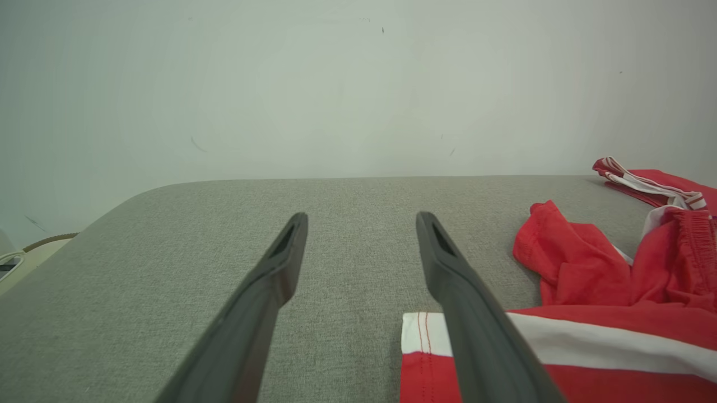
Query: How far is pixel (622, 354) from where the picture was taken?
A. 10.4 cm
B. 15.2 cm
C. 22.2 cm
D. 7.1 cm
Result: B
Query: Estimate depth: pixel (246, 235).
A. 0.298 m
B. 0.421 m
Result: A
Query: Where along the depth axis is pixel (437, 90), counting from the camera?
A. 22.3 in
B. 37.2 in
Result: A
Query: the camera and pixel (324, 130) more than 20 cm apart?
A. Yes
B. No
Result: A
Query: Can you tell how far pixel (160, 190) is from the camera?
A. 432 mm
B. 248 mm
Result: A
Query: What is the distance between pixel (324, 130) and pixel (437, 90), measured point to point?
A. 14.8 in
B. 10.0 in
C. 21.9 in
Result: B
